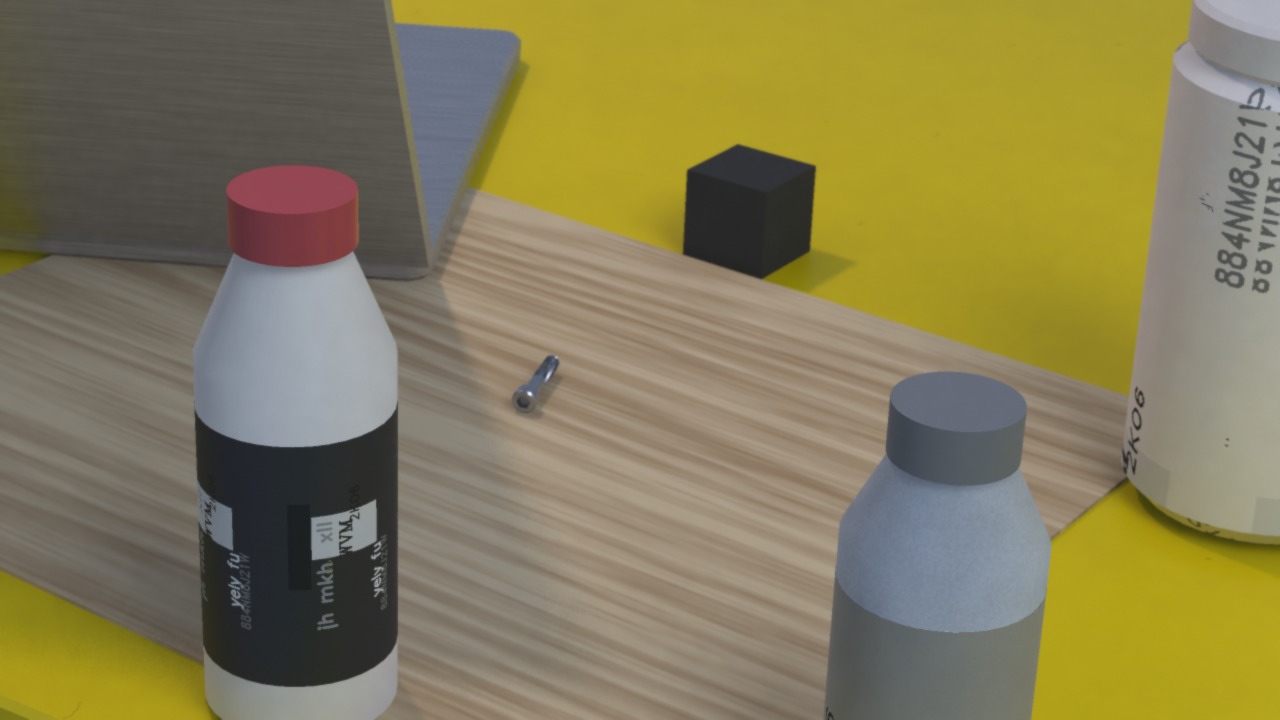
- Depth of the bottle at (941, 563) from the viewer? Tell me briefly.
- Estimated at 22.8 inches.
- Please determine how far apart the block at (749, 210) and the bolt at (534, 386) are. Answer in a sentence.
- It's about 5.1 inches.
- If I'm looking through this camera, how far away is the spot at (639, 444)? Answer in a sentence.
- The depth is 31.5 inches.
- Give me the depth of the bolt at (534, 386). Answer in a sentence.
- It's roughly 32.2 inches from the lens.
- At what distance from the camera does the spot at (998, 296) appear? Tell me briefly.
- Estimated at 35.9 inches.
- Could you estimate how far the block at (749, 210) is from the camera? Tell me briefly.
- 35.8 inches or so.
- What depth would a depth sensor at the camera report for the spot at (151, 684)? Tell me briefly.
- Depth: 26.5 inches.
